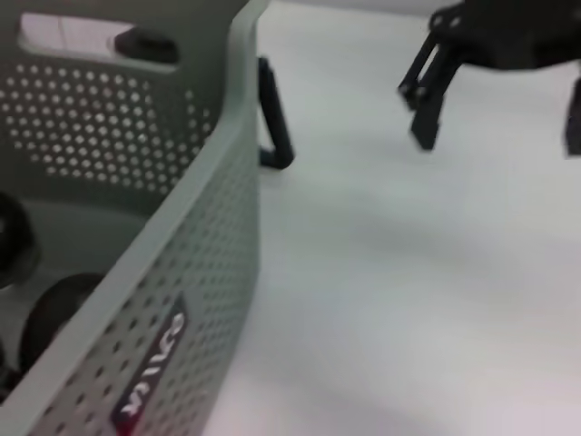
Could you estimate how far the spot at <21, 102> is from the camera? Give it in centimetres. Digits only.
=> 38.0
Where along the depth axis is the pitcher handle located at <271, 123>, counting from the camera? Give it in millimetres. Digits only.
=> 424
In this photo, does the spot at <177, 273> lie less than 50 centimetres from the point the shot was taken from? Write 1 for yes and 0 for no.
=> 1
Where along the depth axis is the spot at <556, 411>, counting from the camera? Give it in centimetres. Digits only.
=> 30.5
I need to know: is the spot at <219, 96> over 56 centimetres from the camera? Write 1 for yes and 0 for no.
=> 0
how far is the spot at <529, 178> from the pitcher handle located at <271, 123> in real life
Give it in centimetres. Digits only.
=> 23.2
